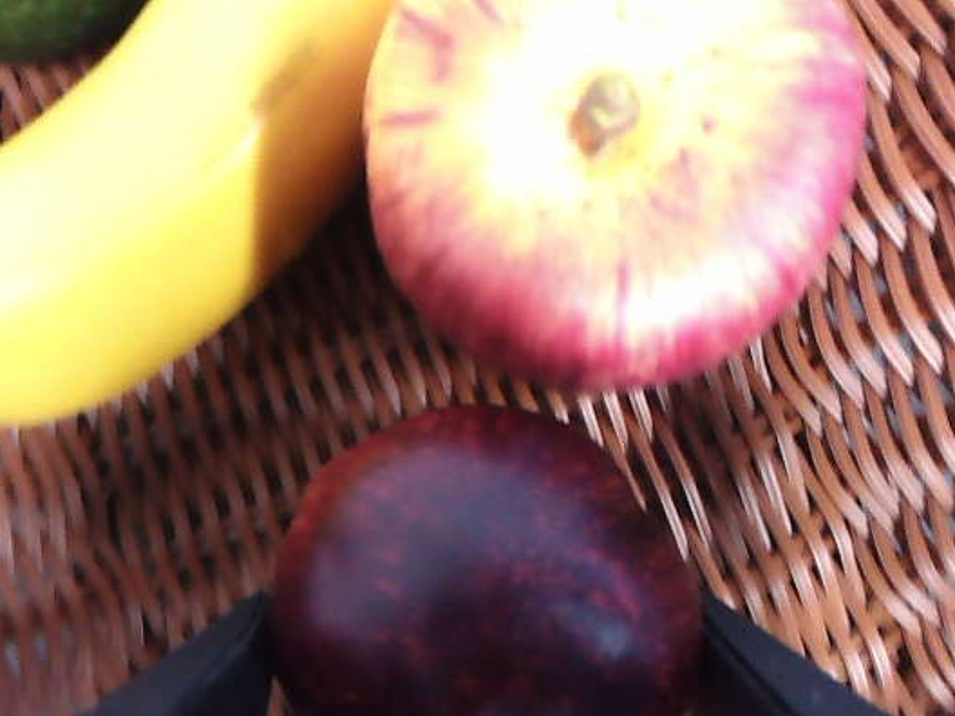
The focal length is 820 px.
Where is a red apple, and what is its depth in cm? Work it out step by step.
Location: (614, 161)
Opposite edges: (369, 184), (852, 184)
Size in pixels = 852 - 369 = 483 px
True size ≈ 6.0 cm
Depth = focal length · true size / size in pixels = 820 · 6.0 / 483 = 10.2 cm
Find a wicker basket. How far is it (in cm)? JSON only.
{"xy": [847, 478], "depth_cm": 15.3}
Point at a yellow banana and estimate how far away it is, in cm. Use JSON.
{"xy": [102, 241], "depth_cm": 11.0}
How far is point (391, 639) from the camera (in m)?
0.09
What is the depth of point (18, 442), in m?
0.14
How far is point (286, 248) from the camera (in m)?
0.14
